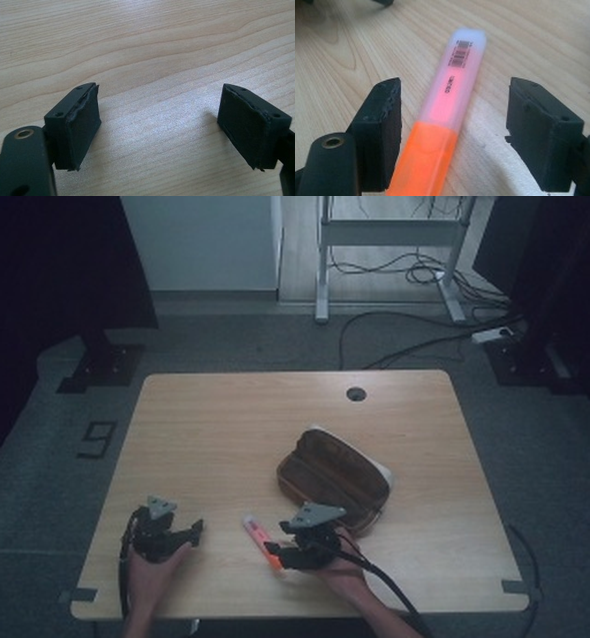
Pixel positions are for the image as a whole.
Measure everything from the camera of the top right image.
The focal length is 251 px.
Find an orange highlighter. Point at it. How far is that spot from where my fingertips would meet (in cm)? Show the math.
Where the fingertips would meet: at (453, 97), depth ≈ 11.2 cm
Orange highlighter: at (444, 117), depth ≈ 13.9 cm
Ahead = object depth - fingertip depth = 13.9 - 11.2 = 2.7 cm
Right of the fingertips ≈ -0.3 cm
Down from the fingertips ≈ 1.2 cm
Straight-line distance = √(ahead² + right² + down²) = √(2.7² + (-0.3)² + 1.2²) = 3.0 cm
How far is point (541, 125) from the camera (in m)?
0.076
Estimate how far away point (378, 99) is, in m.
0.084
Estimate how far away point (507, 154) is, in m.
0.132
